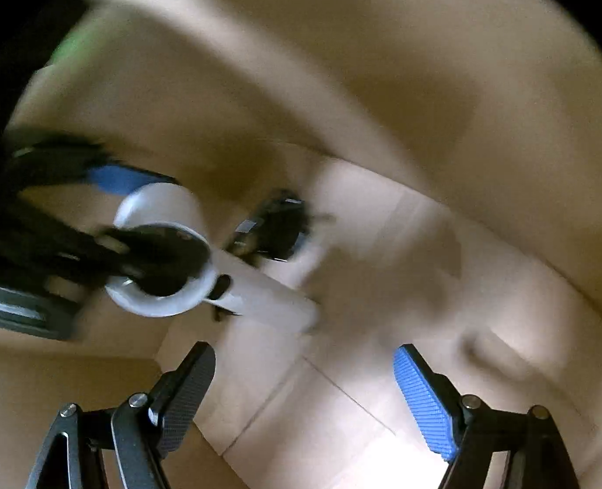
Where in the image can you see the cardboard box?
(345, 406)

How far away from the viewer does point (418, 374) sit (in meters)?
0.084

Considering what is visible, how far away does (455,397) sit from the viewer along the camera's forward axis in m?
0.067

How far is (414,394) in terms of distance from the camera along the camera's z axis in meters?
0.085

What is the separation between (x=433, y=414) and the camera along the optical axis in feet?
0.223
